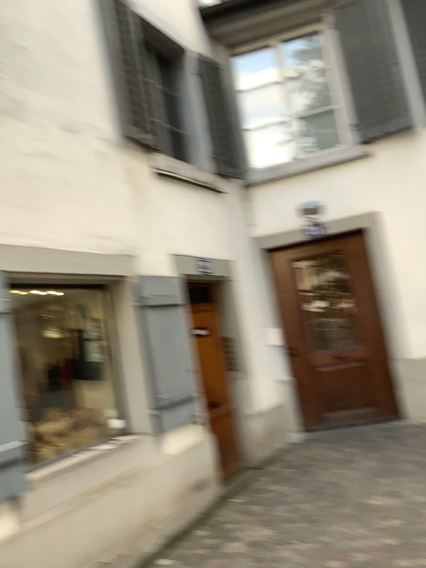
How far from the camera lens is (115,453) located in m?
4.05

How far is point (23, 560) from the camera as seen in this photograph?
126 inches

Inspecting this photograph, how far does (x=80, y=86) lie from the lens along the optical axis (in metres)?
4.57

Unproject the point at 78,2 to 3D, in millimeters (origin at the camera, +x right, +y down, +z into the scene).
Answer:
(-1055, -2199, 4761)

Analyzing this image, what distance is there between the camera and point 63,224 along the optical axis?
13.4 feet

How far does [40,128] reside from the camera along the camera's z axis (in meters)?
4.06

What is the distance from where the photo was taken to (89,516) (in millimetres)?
3733

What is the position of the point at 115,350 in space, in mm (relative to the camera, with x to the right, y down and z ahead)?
(-757, 513, 4757)

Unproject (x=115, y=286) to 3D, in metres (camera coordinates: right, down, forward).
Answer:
(-0.75, 0.02, 4.71)

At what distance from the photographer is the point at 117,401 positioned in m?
4.78

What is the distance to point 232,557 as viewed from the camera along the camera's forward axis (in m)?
4.00

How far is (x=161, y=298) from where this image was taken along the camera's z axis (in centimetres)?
485
